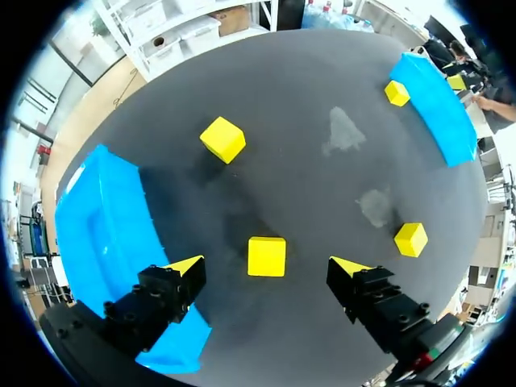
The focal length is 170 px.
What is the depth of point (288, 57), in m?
0.200
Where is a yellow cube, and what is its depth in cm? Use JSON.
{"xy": [266, 256], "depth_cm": 13.0}
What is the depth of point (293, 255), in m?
0.159
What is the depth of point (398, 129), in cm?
18.5
